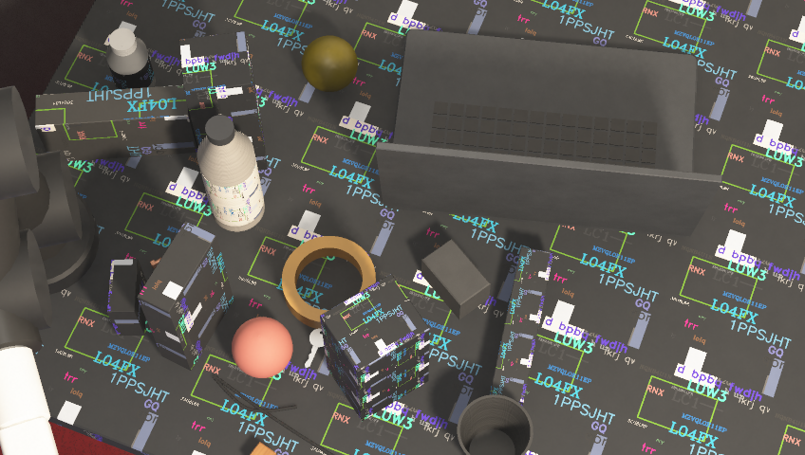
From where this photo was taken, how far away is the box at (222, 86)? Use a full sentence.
The z-distance from the camera to the box at (222, 86) is 5.5 feet.

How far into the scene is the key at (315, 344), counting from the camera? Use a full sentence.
The key at (315, 344) has a depth from the camera of 5.8 feet.

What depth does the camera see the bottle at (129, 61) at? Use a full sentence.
From where the picture was taken, the bottle at (129, 61) is about 6.0 feet away.

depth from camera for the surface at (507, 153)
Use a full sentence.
The surface at (507, 153) sits 6.1 feet from the camera.

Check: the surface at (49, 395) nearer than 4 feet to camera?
No

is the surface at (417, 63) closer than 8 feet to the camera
Yes

